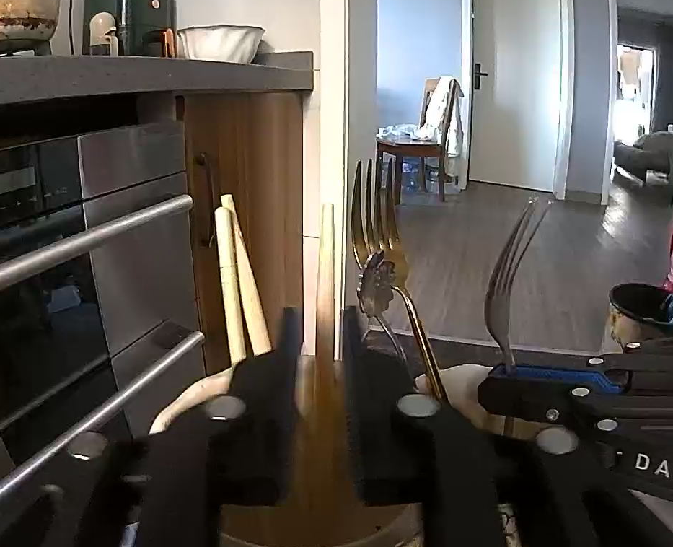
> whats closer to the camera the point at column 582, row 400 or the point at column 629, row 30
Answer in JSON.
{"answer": "point at column 582, row 400"}
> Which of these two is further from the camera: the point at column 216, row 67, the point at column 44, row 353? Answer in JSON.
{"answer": "point at column 216, row 67"}
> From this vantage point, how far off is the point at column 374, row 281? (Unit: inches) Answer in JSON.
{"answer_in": 7.2}
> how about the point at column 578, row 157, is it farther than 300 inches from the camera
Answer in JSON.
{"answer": false}
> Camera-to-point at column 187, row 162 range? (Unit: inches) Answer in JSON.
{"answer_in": 24.1}
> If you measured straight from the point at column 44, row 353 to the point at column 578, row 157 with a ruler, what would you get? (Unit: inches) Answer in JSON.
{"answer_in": 143.7}
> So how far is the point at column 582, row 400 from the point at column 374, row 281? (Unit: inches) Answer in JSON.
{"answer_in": 3.8}
